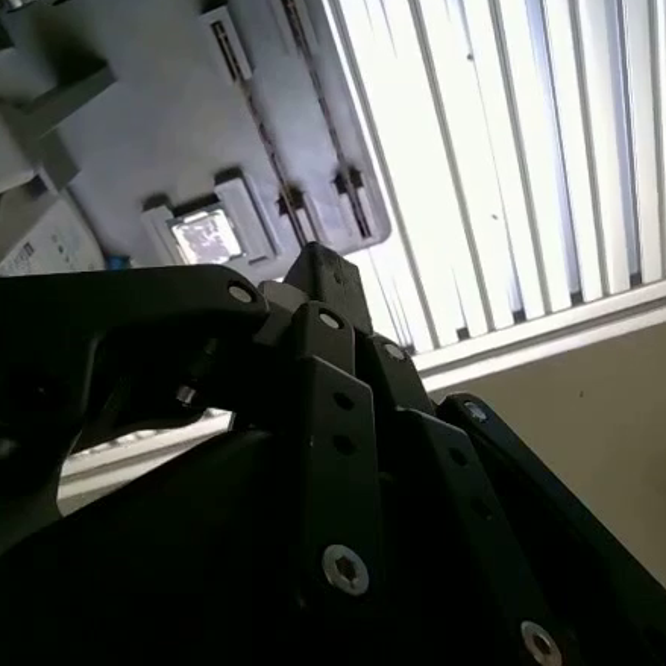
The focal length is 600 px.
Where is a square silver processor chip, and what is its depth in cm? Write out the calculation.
Position in the image: (204, 234)
Edge pixels: (179, 250), (232, 228)
Size in the image = √((232 − 179)² + (250 − 228)²) = 57 px
Actual size ≈ 3.5 cm
Depth = focal length × actual size ÷ size in the image = 600 × 3.5 ÷ 57 = 36.8 cm
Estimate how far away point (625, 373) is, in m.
0.45
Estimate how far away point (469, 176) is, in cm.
36.2
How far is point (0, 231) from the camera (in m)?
0.28
